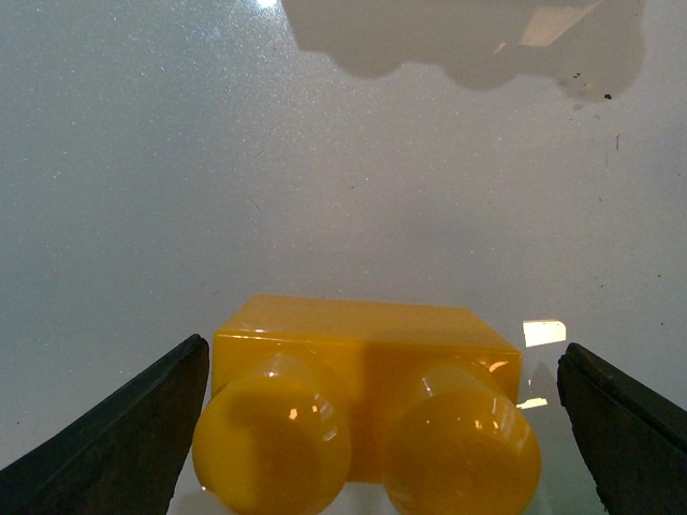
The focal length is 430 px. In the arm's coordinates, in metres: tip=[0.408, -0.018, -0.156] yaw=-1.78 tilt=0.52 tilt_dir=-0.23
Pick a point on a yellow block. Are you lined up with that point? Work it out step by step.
Yellow block: at (366, 359)
Where the gripper would land: (379, 353)
Gap right in the picture ≈ -0.005 m
Gap up in the picture ≈ 0.003 m
Picture right, in the arm's axes = (cos(yaw), sin(yaw)) = (cos(-1.78), sin(-1.78)) = (-0.208, -0.978)
Picture up, in the arm's axes = (-sin(yaw), cos(yaw)) = (0.978, -0.208)
Move = gap right × picture right + gap up × picture up = -0.005 × (-0.208, -0.978) + 0.003 × (0.978, -0.208) = (0.004, 0.004) m
New position = tip + move = (0.408, -0.018) + (0.004, 0.004) = (0.412, -0.014) m
Length of the move = √(0.004² + 0.004²) = 0.006 m
Lined up (within 0.02 m)? 0.006 < 0.02, so yes
